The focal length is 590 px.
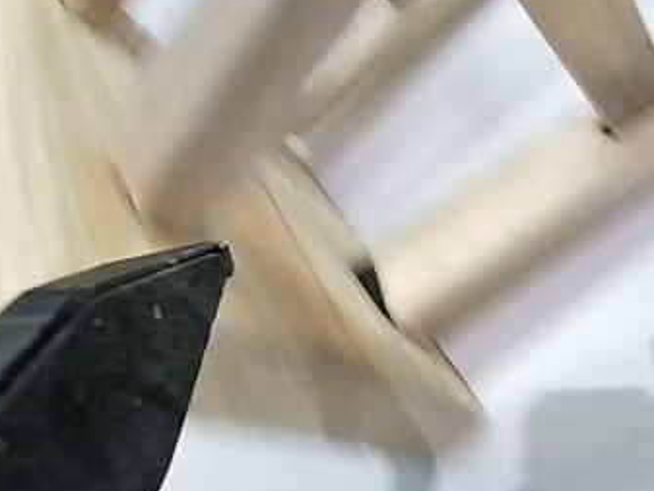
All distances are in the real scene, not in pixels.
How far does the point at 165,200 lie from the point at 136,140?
15 millimetres

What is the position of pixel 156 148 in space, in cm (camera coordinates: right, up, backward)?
(-3.1, 1.8, -11.9)

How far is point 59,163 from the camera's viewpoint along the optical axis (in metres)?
0.13

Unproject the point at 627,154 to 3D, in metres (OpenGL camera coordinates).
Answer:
(0.089, 0.027, -0.161)

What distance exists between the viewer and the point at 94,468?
0.07 metres

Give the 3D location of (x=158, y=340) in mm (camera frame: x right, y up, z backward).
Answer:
(-22, -13, -87)

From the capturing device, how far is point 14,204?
0.401 feet

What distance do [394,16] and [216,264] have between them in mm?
228

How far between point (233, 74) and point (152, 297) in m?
0.04

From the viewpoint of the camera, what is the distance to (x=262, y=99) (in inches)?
4.12

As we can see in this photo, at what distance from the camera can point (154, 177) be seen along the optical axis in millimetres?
119

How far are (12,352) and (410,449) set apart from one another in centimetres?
12.3

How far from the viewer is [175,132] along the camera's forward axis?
0.372 ft

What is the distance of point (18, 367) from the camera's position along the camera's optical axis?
0.07 meters

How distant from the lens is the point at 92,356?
0.07 metres

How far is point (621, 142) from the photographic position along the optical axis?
0.16 metres
